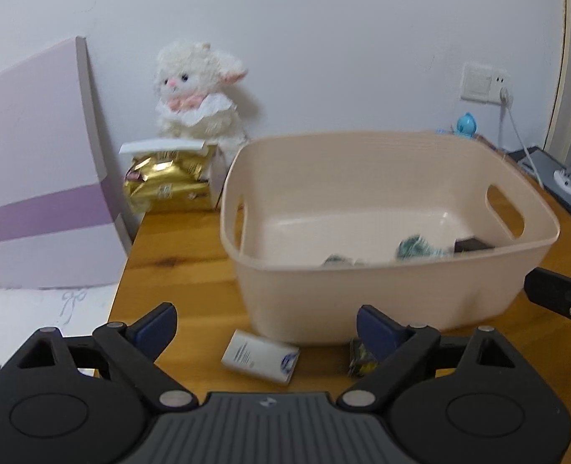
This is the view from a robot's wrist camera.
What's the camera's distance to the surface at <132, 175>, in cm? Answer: 41.3 cm.
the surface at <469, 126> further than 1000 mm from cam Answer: no
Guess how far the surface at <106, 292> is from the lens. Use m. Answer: I'd say 0.632 m.
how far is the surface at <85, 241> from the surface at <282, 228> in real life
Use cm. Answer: That's roughly 46.4 cm.
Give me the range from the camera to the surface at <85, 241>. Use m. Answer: It's about 0.574 m away.
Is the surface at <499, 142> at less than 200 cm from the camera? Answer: yes
